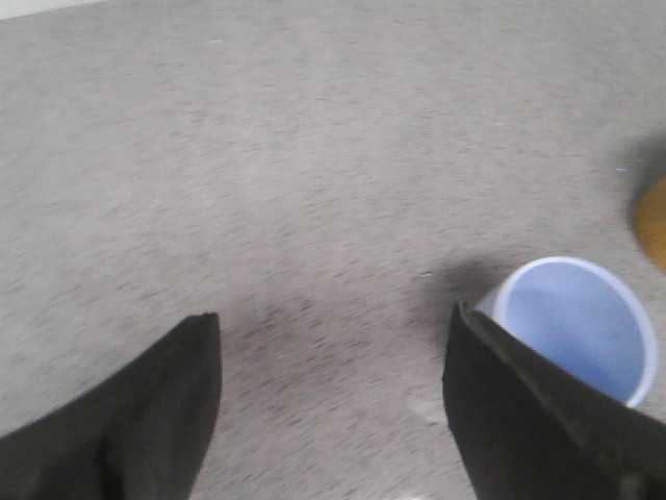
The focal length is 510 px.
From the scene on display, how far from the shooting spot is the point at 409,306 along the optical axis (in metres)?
0.353

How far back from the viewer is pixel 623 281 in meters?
0.379

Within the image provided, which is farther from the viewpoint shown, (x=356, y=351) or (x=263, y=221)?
(x=263, y=221)

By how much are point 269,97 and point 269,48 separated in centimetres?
4.7

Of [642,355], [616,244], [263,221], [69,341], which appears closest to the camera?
[642,355]

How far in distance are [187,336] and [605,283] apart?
234mm

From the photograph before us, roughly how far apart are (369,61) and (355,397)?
10.45 inches

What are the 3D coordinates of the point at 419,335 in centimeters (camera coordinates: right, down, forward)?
(5.8, 7.4, 34.6)

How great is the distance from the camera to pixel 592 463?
0.065 metres

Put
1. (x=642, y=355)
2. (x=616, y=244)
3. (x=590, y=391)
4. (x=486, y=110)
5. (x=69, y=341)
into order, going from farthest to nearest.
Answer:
(x=486, y=110) → (x=616, y=244) → (x=69, y=341) → (x=642, y=355) → (x=590, y=391)

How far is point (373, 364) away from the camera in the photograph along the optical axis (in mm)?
336

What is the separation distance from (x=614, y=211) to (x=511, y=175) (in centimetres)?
8.4

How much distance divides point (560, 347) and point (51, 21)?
43.5cm

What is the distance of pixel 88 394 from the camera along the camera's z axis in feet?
0.261

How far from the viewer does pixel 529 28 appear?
1.514 feet

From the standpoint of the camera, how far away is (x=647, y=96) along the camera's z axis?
44.9cm

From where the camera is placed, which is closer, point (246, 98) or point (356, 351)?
point (356, 351)

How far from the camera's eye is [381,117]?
407 millimetres

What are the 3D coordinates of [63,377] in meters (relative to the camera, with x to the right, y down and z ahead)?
(-0.163, 0.091, 0.310)

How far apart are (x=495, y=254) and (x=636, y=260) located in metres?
0.109

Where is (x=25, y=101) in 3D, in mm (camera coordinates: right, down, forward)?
(-224, -91, 374)

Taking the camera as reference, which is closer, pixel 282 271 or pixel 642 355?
pixel 642 355

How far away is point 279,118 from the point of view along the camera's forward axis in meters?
0.395
